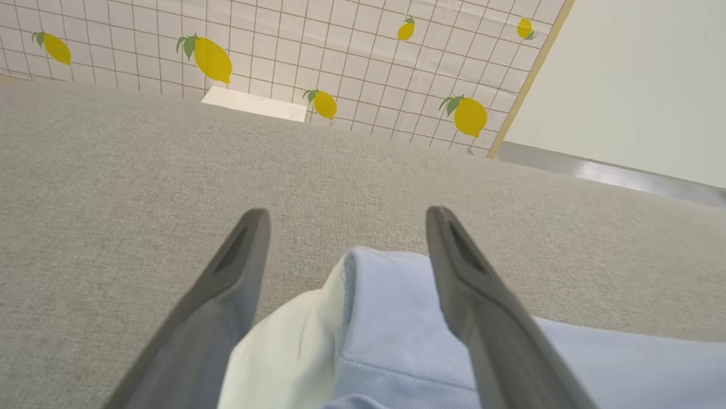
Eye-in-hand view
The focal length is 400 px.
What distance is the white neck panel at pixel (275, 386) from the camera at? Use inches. That's 7.2 in.
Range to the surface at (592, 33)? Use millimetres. Approximately 977 mm.
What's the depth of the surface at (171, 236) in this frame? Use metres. The surface at (171, 236) sits about 0.236 m away.
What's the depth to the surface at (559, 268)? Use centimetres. 30.3 cm from the camera.
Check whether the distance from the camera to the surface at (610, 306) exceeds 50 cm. No.
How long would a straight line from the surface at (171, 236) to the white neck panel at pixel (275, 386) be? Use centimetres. About 11.4 cm, straight-line.
